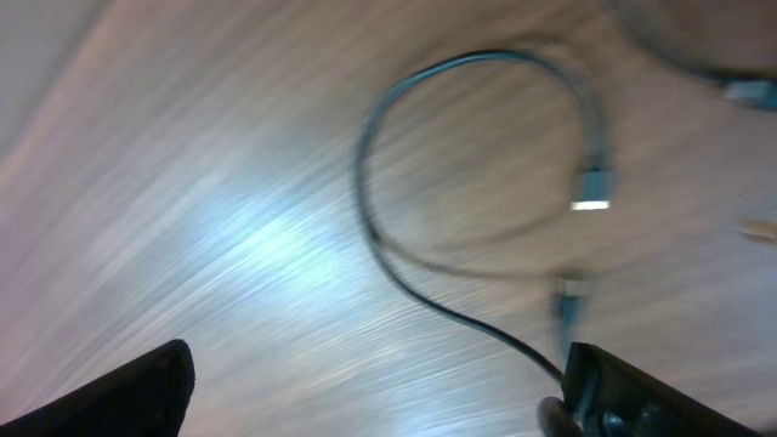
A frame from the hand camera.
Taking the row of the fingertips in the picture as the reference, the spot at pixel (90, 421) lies below it.
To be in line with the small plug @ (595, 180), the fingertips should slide 0.13 m right.
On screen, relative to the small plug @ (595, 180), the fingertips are lower.
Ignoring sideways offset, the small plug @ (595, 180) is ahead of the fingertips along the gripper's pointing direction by 0.16 m.
